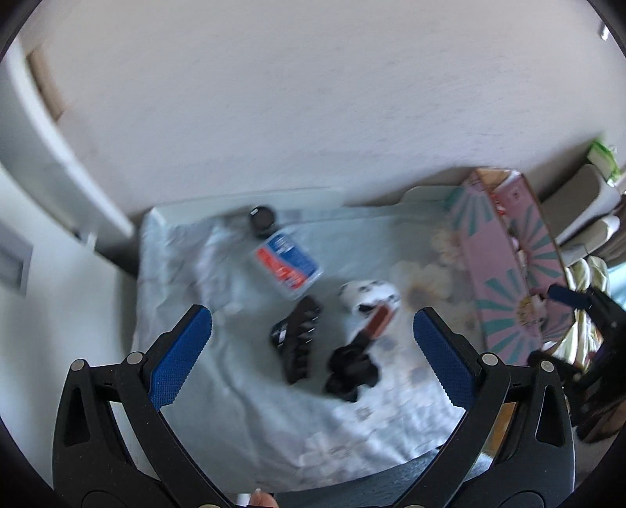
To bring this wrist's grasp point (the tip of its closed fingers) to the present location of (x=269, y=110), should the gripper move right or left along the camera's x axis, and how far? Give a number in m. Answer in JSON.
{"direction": "left", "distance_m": 0.042}

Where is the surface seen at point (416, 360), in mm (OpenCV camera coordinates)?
(132, 141, 260)

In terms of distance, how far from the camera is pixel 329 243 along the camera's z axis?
34.2 centimetres

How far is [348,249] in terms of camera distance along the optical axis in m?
0.341

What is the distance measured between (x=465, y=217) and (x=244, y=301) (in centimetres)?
35.6

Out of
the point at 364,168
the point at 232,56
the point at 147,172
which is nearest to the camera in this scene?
the point at 232,56

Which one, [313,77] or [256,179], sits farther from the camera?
[256,179]

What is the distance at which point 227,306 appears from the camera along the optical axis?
0.979 feet

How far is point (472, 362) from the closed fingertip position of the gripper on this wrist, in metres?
0.088

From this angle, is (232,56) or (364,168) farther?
(364,168)

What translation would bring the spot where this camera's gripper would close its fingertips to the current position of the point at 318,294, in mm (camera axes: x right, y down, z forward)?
(8, 24, 174)

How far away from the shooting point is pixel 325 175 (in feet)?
1.012

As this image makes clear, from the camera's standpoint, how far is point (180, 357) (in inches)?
3.01

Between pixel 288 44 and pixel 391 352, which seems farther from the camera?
pixel 391 352

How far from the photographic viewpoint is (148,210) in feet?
0.931

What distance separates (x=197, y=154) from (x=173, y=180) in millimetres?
54

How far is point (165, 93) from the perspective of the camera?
5.84 inches

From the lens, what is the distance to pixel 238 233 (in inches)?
13.16

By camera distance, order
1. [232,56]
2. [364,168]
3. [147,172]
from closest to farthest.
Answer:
[232,56] → [147,172] → [364,168]

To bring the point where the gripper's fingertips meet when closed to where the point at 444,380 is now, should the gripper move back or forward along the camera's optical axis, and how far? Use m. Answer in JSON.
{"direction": "back", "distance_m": 0.059}

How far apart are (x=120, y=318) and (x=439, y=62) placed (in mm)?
487

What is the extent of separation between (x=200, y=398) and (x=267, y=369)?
0.101 meters

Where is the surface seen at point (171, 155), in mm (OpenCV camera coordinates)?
(-155, -104, 217)

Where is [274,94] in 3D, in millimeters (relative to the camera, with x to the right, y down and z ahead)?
(-35, -143, 186)

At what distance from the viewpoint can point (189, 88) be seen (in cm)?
15.4

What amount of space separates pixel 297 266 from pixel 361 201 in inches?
6.25

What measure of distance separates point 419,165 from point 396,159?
48 millimetres
